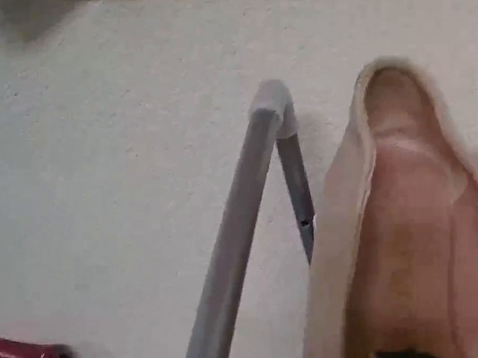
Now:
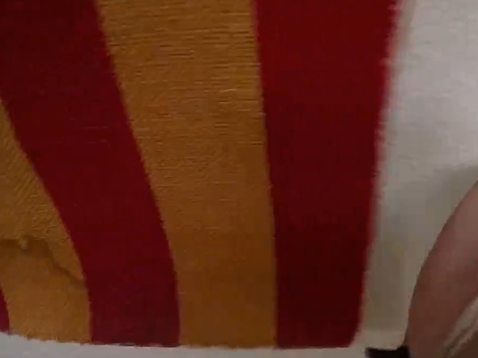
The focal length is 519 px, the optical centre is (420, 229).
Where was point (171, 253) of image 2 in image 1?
out of view
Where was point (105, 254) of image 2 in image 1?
out of view
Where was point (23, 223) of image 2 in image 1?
out of view
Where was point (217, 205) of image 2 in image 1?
out of view
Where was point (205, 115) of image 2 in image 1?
out of view
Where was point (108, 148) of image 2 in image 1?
out of view
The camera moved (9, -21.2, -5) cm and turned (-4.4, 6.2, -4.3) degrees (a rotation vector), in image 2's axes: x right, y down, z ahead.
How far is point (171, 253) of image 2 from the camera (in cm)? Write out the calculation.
Same point in image 1: out of view, so can't triangulate
Depth ≈ 24.4 cm
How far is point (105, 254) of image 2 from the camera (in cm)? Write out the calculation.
Same point in image 1: out of view, so can't triangulate
Depth ≈ 24.2 cm
